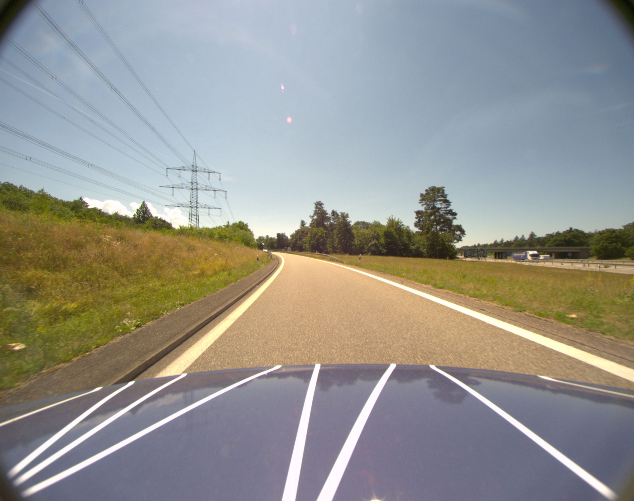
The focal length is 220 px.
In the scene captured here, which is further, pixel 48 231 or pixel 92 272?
pixel 48 231

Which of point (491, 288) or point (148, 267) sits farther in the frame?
point (148, 267)

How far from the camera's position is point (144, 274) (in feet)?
28.6

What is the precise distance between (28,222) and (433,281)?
1521 centimetres

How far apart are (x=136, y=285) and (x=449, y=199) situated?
56.2m

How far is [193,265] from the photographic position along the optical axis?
42.7 ft

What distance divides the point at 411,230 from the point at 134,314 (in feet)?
211

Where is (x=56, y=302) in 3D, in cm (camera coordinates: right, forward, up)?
(-643, 548, -121)

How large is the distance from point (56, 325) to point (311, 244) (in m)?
53.7

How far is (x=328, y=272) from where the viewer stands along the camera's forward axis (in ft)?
49.2

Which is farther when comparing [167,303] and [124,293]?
[124,293]

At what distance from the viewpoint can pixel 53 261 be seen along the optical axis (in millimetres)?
6494

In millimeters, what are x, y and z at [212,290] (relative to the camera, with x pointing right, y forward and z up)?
(-3891, 8206, -1388)

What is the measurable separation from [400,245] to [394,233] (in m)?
3.46

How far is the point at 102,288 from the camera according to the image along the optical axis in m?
6.84

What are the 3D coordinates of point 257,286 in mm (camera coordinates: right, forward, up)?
(-2770, 10162, -1522)

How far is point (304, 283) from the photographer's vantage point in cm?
1091

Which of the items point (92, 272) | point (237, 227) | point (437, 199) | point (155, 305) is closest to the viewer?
point (155, 305)

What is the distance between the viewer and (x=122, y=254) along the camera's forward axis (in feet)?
29.8

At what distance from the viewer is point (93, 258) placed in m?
7.40

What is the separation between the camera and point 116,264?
8.29 metres

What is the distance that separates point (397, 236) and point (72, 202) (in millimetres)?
104605

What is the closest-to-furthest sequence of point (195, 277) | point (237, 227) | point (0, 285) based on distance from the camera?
point (0, 285), point (195, 277), point (237, 227)
